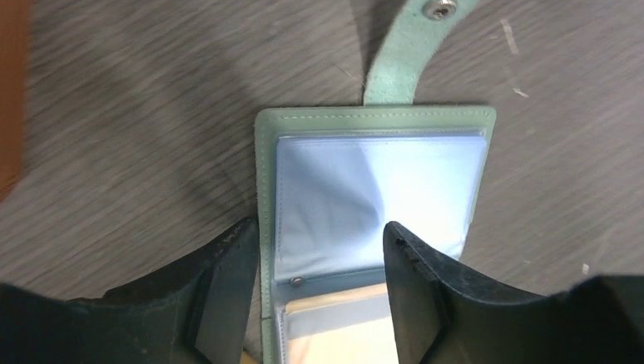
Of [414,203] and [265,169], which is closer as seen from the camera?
[265,169]

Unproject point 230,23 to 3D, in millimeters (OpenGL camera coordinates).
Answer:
(-30, 52, -117)

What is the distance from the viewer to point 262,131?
133 millimetres

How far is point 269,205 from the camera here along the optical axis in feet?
0.477

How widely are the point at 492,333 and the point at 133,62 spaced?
122mm

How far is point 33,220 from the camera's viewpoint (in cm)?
12.7

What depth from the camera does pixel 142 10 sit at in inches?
4.30

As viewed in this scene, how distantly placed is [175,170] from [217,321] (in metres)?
0.064

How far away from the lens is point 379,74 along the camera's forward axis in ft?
0.448

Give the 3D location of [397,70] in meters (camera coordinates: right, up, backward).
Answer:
(0.029, 0.043, -0.137)

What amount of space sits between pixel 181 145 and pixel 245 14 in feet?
0.164

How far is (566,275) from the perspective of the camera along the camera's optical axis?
228 mm

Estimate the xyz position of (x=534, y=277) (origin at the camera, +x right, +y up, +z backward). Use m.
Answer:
(0.132, -0.059, -0.220)

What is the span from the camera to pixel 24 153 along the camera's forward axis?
117mm

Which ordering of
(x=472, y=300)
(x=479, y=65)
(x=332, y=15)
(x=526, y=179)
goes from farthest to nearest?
(x=526, y=179), (x=479, y=65), (x=332, y=15), (x=472, y=300)

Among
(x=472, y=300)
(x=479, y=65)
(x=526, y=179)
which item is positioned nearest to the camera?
(x=472, y=300)

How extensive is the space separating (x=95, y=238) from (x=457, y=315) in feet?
0.430

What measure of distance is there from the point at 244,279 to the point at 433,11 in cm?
11.4

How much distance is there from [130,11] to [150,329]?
96 millimetres

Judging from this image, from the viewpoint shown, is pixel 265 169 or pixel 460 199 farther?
pixel 460 199

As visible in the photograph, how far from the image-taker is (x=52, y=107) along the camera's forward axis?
4.47 inches

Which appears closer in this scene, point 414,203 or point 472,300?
point 472,300

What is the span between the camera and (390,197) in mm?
156
